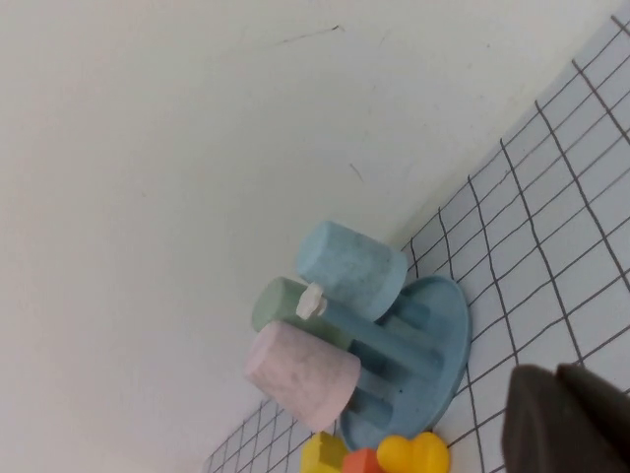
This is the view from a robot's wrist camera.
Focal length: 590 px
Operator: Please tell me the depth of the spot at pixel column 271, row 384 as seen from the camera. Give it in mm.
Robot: 453 millimeters
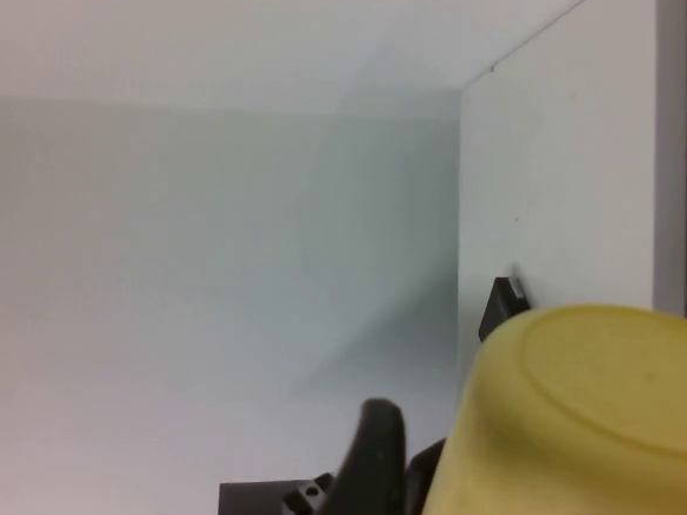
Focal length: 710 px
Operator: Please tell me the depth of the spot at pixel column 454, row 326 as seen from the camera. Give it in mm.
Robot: 1203 millimeters
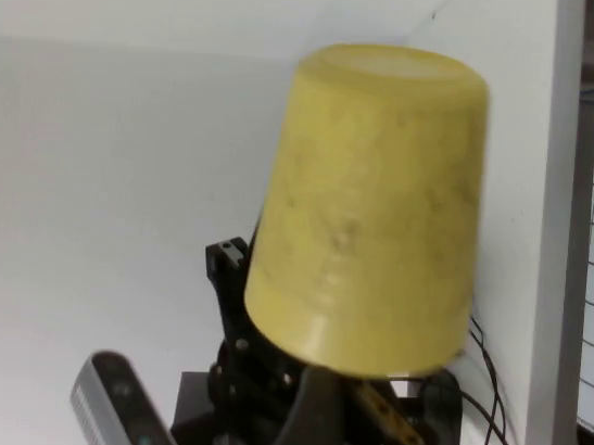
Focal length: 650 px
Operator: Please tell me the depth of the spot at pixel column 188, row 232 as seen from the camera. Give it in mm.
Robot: 1193 millimeters
